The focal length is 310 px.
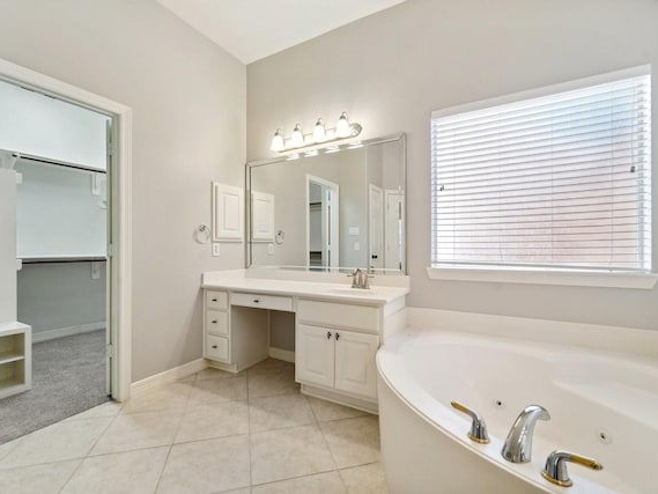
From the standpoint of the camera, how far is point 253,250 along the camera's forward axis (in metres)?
3.08

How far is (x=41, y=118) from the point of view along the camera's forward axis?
130 inches

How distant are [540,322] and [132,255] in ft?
8.93

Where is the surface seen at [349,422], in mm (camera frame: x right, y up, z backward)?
(125, -1090, -1897)

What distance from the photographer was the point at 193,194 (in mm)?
2566

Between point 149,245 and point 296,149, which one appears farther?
point 296,149

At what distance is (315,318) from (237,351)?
93 centimetres

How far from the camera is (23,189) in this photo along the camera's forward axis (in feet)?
10.7

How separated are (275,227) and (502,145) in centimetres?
196

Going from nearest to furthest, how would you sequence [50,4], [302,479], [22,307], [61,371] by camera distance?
[302,479] → [50,4] → [61,371] → [22,307]

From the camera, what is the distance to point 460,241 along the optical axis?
7.09ft

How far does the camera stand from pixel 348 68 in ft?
8.39

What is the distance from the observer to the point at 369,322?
1919 millimetres

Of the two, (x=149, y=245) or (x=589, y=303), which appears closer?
(x=589, y=303)

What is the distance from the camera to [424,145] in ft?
7.36

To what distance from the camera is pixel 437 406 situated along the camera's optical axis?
3.75 ft

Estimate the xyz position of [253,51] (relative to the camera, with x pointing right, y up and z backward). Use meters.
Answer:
(-0.73, 1.87, -2.91)

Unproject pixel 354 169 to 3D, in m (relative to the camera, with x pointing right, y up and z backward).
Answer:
(0.21, 0.64, -2.54)

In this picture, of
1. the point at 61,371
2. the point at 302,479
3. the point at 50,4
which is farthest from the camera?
the point at 61,371

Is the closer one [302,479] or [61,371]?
[302,479]

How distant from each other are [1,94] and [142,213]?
2.49 metres

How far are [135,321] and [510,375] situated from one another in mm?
2448

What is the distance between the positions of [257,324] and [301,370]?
2.69 feet
